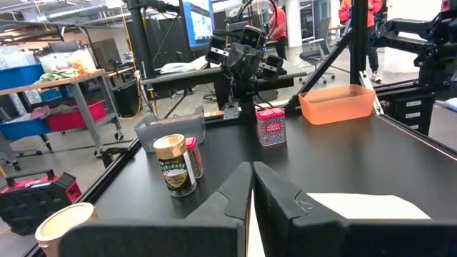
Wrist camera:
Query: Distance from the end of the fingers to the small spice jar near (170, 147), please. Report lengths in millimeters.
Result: 327 millimeters
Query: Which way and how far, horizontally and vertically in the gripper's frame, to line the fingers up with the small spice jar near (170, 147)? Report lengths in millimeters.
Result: left: 119 millimeters and down: 114 millimeters
